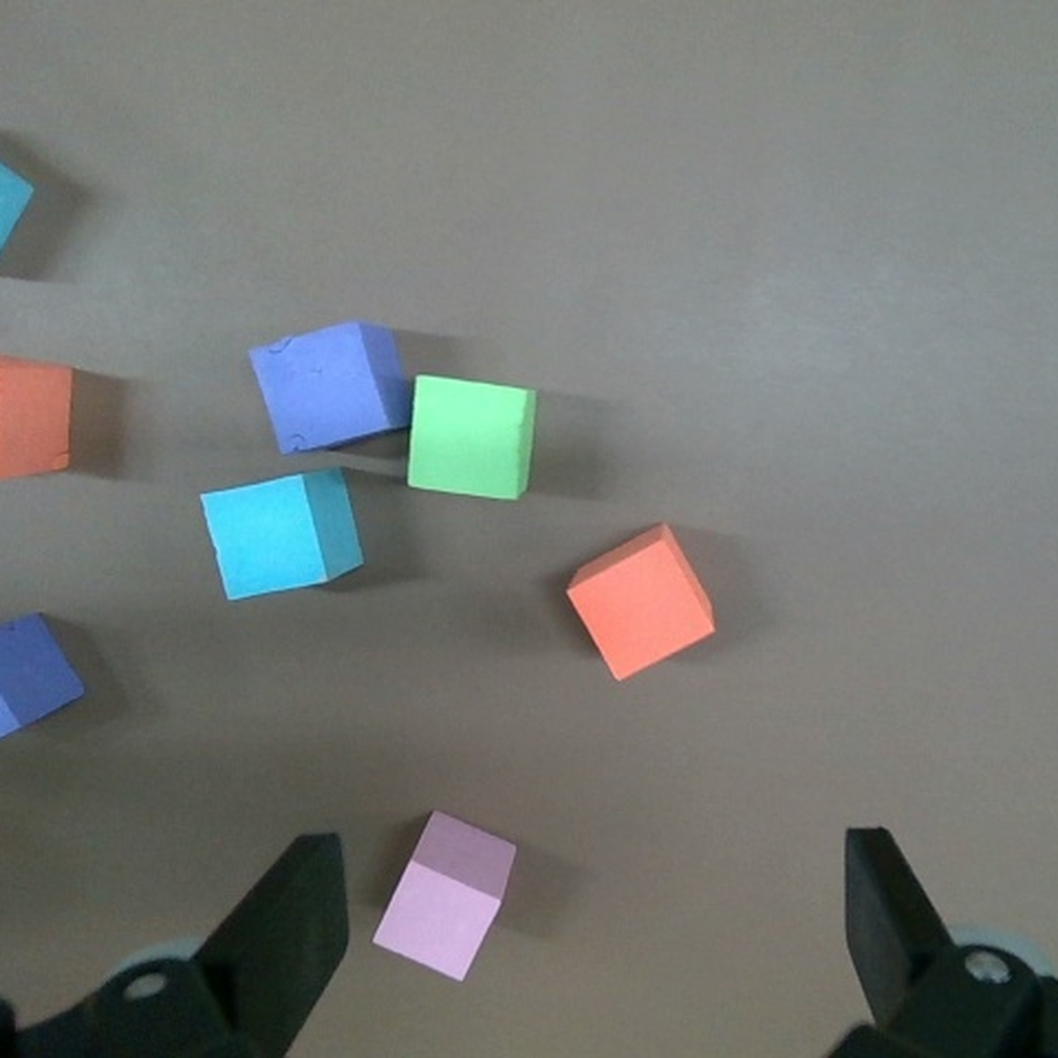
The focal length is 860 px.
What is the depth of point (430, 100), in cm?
48.4
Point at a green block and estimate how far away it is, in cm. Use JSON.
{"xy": [474, 428], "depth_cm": 45.4}
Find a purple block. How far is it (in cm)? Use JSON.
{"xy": [336, 386], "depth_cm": 45.3}
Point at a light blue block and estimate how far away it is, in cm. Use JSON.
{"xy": [283, 534], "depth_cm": 46.6}
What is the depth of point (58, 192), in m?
0.495
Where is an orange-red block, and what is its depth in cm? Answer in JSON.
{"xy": [640, 600], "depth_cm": 46.9}
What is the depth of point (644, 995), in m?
0.573
